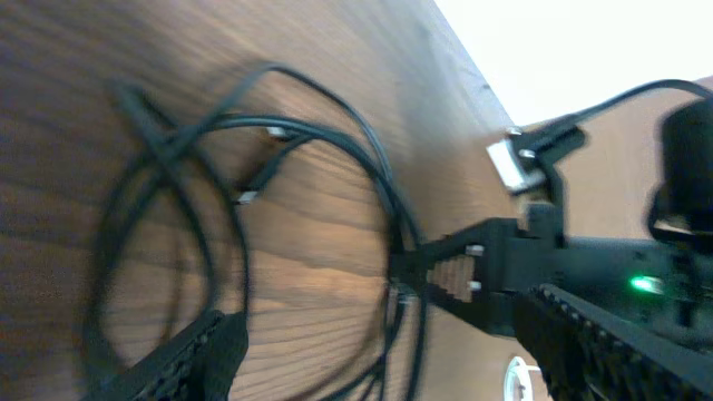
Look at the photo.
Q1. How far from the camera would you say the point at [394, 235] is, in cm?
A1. 28.5 centimetres

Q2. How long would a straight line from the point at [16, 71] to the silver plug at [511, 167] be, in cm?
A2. 23.7 centimetres

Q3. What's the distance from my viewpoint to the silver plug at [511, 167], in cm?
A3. 23.3 centimetres

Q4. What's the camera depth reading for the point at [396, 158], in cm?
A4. 31.5 centimetres

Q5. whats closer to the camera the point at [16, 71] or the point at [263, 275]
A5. the point at [16, 71]

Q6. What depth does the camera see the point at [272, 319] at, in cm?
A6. 17.5 centimetres

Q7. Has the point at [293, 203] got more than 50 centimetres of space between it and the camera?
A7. no

